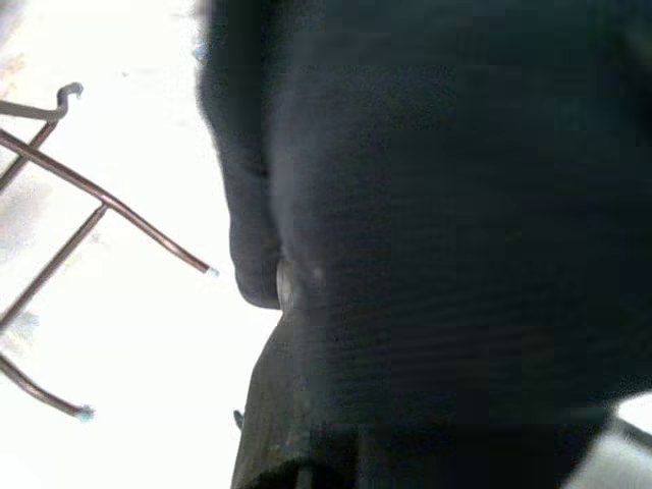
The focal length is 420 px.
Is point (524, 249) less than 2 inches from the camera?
No.
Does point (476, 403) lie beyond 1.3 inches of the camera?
Yes.
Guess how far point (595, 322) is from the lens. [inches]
2.5 inches.
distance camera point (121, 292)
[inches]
33.3 inches.
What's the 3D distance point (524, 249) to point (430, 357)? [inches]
0.9 inches.
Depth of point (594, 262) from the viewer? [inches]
2.6 inches.
